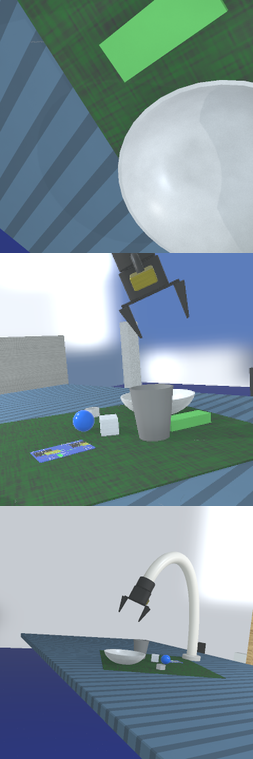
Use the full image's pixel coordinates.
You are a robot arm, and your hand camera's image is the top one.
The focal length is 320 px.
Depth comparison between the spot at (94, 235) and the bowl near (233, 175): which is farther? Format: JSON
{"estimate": "spot at (94, 235)"}
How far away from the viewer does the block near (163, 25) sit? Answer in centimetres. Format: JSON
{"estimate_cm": 22.4}
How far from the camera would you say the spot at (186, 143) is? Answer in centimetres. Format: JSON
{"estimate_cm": 26.7}
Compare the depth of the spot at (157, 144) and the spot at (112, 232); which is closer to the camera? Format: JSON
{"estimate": "spot at (157, 144)"}
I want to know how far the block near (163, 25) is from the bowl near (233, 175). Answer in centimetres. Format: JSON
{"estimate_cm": 13.5}
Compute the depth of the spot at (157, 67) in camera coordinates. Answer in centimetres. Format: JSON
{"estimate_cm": 25.5}
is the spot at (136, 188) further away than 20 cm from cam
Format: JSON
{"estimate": true}
